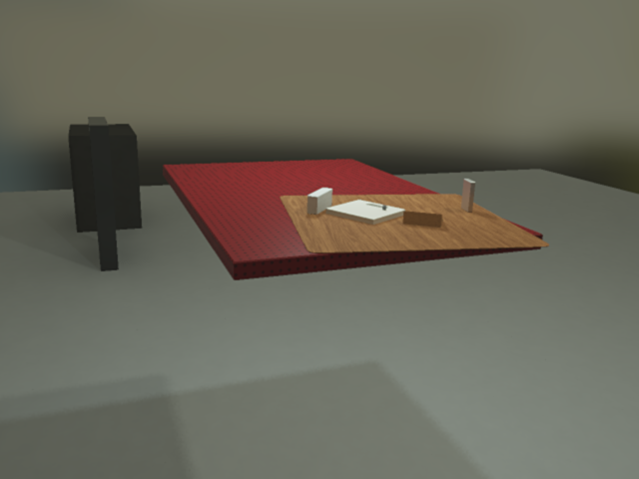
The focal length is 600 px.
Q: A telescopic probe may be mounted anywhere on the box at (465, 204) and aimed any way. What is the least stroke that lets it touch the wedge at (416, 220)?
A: Approx. 91mm
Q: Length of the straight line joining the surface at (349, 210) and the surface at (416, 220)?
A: Approx. 128mm
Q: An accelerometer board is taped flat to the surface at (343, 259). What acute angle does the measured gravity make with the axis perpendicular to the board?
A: Approx. 90°
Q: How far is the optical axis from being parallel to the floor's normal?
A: Approx. 73°
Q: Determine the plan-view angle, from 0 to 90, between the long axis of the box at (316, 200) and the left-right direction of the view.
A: Approx. 69°
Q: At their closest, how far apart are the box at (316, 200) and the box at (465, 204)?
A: Approx. 258mm
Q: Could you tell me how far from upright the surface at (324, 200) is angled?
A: Approx. 1°
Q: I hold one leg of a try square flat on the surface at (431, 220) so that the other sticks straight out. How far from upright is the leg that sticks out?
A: Approx. 90°
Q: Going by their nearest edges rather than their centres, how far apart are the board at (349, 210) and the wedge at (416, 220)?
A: Approx. 11mm
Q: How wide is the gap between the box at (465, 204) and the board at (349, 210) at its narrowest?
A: Approx. 130mm
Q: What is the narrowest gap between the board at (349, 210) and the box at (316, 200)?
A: Approx. 11mm
